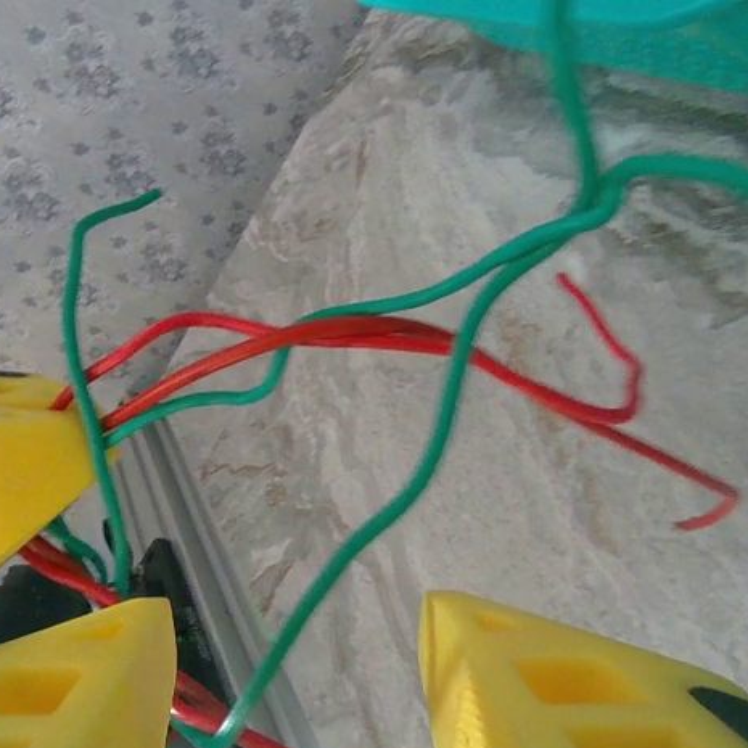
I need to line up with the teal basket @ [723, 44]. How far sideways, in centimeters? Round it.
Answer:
Should be 14 cm right.
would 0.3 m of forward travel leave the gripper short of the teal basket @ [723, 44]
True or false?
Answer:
false
